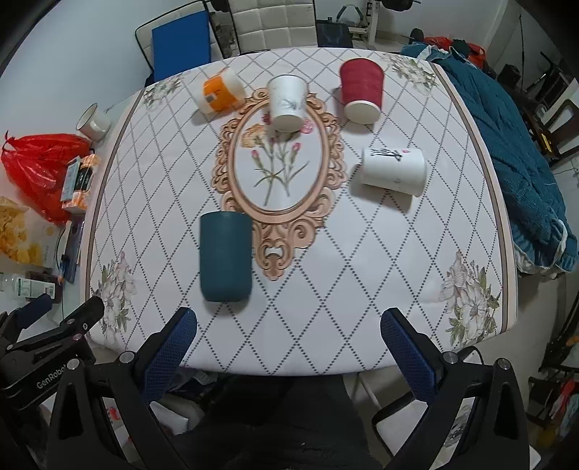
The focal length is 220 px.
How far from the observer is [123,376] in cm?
5.3

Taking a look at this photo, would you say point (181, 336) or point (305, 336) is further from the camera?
point (305, 336)

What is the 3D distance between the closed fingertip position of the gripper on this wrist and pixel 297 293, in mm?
166

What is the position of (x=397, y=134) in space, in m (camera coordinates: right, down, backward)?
(0.194, -0.197, -0.325)

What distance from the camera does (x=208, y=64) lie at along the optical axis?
0.418 m

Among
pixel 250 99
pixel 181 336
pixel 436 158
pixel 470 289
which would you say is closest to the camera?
pixel 181 336

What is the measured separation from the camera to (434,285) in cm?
27.3

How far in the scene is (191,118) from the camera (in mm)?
377

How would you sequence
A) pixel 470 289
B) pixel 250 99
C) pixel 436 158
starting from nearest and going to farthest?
pixel 470 289, pixel 436 158, pixel 250 99

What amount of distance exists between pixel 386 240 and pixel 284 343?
200 millimetres

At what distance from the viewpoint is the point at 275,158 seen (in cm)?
33.4

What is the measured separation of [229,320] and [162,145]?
362 millimetres

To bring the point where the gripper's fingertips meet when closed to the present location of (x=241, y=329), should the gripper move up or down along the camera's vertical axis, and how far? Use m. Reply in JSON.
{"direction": "down", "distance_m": 0.080}

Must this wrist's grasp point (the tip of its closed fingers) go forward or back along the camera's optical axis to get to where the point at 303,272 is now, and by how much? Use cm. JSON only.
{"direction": "forward", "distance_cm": 16.8}

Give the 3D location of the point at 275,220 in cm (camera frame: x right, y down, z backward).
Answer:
(-1.7, -3.5, -31.4)

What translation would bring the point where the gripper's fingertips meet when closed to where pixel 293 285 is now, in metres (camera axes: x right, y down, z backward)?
(0.007, 0.017, -0.166)

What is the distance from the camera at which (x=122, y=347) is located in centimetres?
29.6

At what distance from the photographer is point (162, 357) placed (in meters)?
0.075

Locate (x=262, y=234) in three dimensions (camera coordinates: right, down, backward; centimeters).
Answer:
(-3.5, -1.5, -31.2)

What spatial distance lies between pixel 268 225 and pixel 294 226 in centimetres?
3.7

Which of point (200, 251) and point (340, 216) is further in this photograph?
point (340, 216)

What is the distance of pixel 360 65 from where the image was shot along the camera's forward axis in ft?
0.898

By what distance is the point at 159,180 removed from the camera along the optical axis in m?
0.353

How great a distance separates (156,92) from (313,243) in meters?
0.587

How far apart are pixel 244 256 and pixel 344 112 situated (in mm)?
308

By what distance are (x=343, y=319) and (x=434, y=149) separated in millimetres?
335
